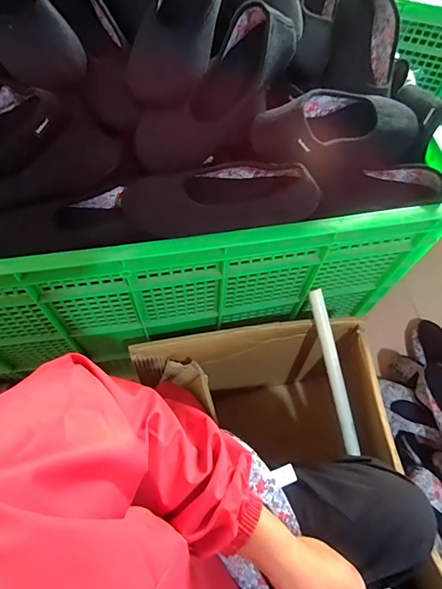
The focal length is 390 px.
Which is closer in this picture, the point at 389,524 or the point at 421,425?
the point at 389,524

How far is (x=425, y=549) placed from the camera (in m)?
0.472

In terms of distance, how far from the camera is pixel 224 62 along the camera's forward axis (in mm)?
505

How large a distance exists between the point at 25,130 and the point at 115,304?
0.277 metres

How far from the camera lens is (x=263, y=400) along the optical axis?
3.127 feet

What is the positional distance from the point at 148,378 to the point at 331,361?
34.8 cm

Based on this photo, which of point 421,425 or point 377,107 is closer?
point 377,107

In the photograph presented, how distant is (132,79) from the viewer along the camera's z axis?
20.31 inches

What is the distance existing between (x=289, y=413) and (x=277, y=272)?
1.425ft

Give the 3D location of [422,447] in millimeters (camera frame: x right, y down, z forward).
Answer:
(425, 325, 840)

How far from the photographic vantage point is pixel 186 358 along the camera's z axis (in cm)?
73.8

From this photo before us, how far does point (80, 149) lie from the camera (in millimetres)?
521

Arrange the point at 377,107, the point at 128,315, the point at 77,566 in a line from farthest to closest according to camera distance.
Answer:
the point at 128,315
the point at 377,107
the point at 77,566

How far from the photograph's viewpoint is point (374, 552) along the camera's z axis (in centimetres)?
45.0

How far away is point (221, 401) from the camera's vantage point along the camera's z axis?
38.76 inches

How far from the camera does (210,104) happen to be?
49.2 cm

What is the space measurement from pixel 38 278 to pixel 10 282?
0.039 m

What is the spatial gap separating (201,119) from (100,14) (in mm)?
229

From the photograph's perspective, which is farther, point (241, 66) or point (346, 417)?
point (346, 417)

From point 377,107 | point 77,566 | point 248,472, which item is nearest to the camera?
point 77,566

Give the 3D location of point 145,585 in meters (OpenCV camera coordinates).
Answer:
(-0.045, 0.174, 0.229)

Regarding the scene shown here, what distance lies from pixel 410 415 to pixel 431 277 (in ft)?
1.684

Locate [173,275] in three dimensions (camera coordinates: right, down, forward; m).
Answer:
(-0.072, -0.029, 0.587)
